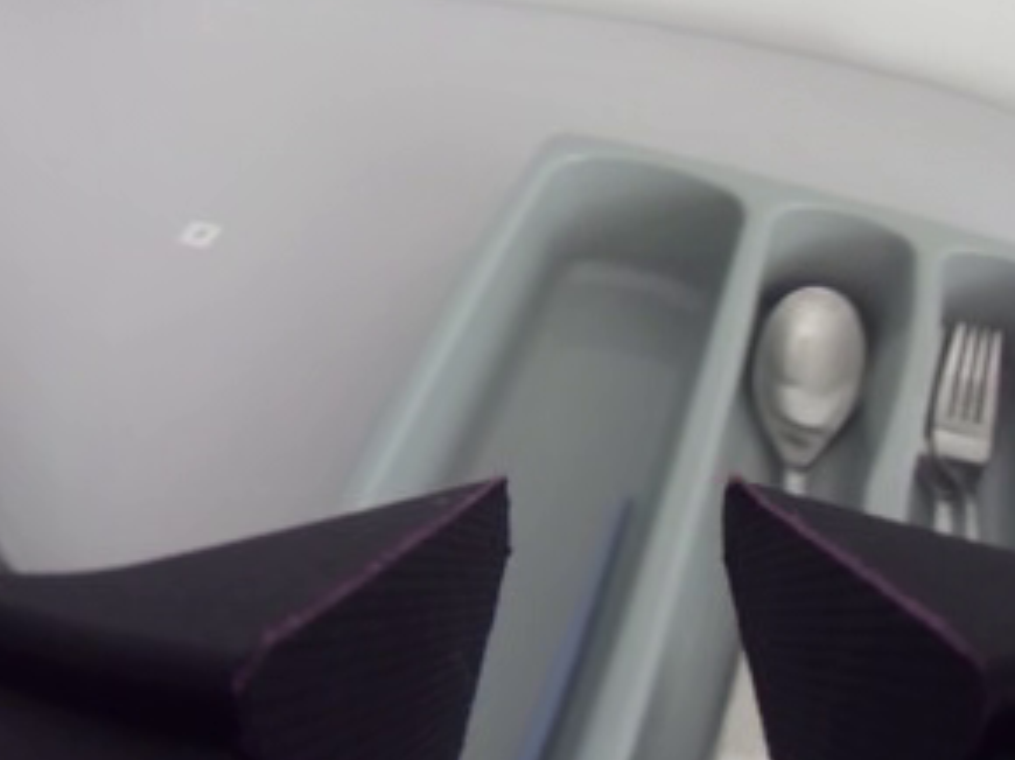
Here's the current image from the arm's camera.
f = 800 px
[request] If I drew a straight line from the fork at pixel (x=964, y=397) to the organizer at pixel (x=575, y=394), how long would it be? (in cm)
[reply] 14.9 cm
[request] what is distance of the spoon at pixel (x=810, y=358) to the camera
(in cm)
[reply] 28.3 cm
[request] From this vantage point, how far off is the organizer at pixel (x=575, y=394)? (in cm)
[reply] 29.1 cm
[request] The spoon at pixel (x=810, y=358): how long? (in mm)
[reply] 67 mm
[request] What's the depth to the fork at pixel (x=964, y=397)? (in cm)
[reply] 28.7 cm
